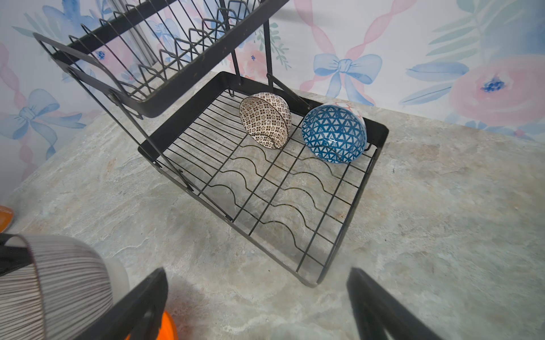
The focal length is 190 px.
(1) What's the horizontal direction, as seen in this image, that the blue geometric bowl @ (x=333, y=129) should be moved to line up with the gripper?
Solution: left
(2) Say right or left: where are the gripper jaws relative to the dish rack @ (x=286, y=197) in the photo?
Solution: left
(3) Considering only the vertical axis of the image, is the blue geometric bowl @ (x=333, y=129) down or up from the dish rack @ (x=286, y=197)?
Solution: up
